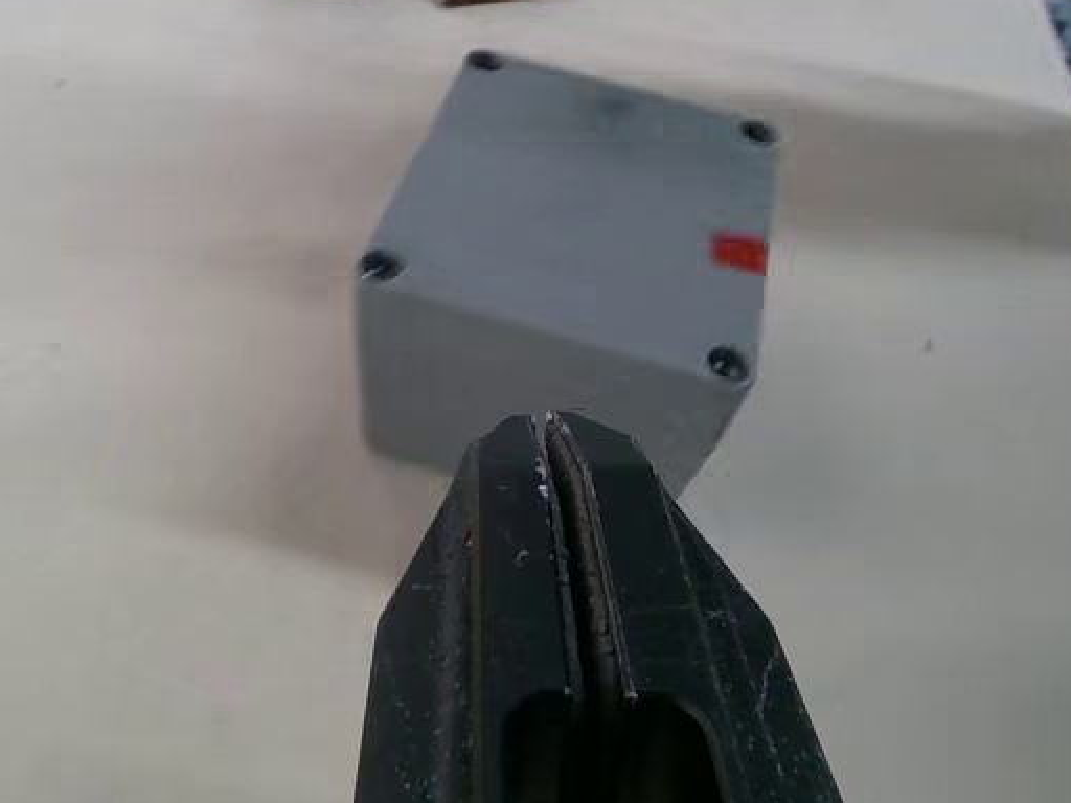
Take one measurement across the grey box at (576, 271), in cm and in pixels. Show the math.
Physical span ~ 7.0 cm
Edge pixels: (366, 251), (761, 290)
Span in pixels = sqrt((761 - 366)**2 + (290 - 251)**2) = 397 px
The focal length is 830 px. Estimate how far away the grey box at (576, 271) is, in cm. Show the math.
Depth = focal length * physical span / span in pixels = 830 * 7.0 / 397 = 14.6 cm
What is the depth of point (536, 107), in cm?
17.1
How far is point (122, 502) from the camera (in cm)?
17.3
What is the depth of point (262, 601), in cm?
16.4
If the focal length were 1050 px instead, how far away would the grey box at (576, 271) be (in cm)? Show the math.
Depth = focal length * physical span / span in pixels = 1050 * 7.0 / 397 = 18.5 cm
